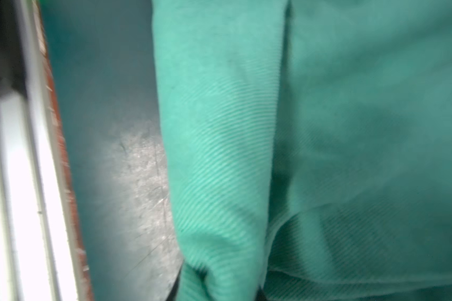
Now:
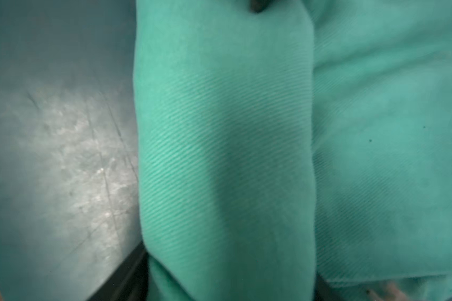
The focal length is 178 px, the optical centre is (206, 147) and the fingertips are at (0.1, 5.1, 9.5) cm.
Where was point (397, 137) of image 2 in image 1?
out of view
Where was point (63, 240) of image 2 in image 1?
[132, 254]
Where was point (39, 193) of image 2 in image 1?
[120, 214]
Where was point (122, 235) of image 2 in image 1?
[172, 258]
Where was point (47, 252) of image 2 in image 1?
[121, 261]
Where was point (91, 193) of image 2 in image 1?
[153, 218]
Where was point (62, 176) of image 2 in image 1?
[136, 203]
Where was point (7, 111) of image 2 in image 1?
[108, 155]
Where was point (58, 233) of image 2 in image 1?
[129, 247]
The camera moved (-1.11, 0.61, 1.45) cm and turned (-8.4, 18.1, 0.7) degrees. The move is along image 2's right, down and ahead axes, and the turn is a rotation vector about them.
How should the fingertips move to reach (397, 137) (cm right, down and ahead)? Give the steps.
Same point in image 1: out of view, so can't triangulate
Depth by eye ≈ 9.6 cm
Right of the camera = (x − centre x) × depth / focal length = (397 − 206) × 9.6 / 178 = 10.3 cm
Down from the camera = (y − centre y) × depth / focal length = (137 − 147) × 9.6 / 178 = -0.5 cm
From the fingertips = (right, down, depth) − fingertips = (10.3, -0.5, 9.6) − (0.1, 5.1, 9.5) = (10.2, -5.6, 0.1) cm
Would the fingertips close on that exact spot? no
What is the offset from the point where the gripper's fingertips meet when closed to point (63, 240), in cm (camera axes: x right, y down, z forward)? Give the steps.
Same point in image 1: (132, 254)
Lens distortion: small
With the camera's turn undone = (132, 254) rotated by (8.4, -18.1, -0.7) degrees = (65, 240)
Disparity in x = 65 − 63 = 2 px, too small to triangulate
Depth by eye ≈ 9.4 cm
Right of the camera ≈ -7.6 cm
Down from the camera ≈ 4.6 cm
From the fingertips = (right, down, depth) − fingertips = (-7.6, 4.6, 9.4) − (0.1, 5.1, 9.5) = (-7.7, -0.5, -0.1) cm
Would the fingertips close on that exact spot? no
